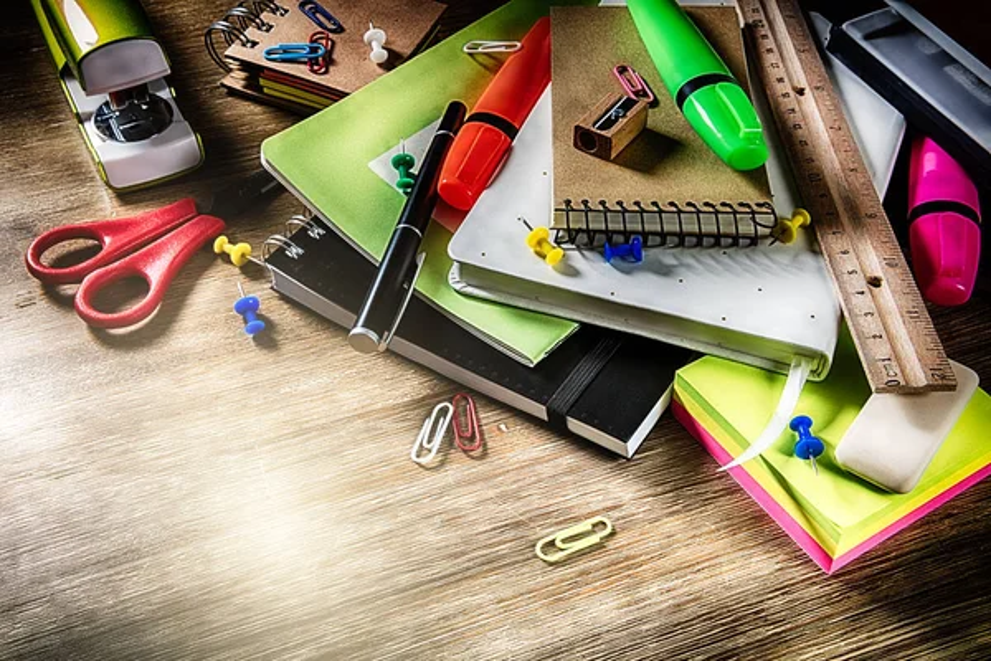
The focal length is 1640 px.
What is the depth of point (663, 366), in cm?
59.8
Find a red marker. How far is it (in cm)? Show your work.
Position in the image: (496, 119)
Edge pixels: (450, 204), (549, 19)
Size in the image = √((549 − 450)² + (204 − 19)²) = 210 px
Real size ≈ 8.2 cm
Distance = focal length × real size ÷ size in the image = 1640 × 8.2 ÷ 210 = 64.0 cm
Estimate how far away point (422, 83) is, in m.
0.681
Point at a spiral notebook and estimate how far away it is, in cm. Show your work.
Position in the image: (547, 390)
Edge pixels: (266, 258), (659, 413)
Size in the image = √((659 − 266)² + (413 − 258)²) = 422 px
Real size ≈ 15.5 cm
Distance = focal length × real size ÷ size in the image = 1640 × 15.5 ÷ 422 = 60.2 cm
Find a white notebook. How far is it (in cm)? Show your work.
Position in the image: (653, 288)
Edge pixels: (464, 222), (838, 328)
Size in the image = √((838 − 464)² + (328 − 222)²) = 389 px
Real size ≈ 14.2 cm
Distance = focal length × real size ÷ size in the image = 1640 × 14.2 ÷ 389 = 59.9 cm
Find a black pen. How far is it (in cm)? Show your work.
Position in the image: (407, 243)
Edge pixels: (364, 352), (459, 101)
Size in the image = √((459 − 364)² + (352 − 101)²) = 268 px
Real size ≈ 10.0 cm
Distance = focal length × real size ÷ size in the image = 1640 × 10.0 ÷ 268 = 61.2 cm
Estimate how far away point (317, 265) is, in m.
0.629
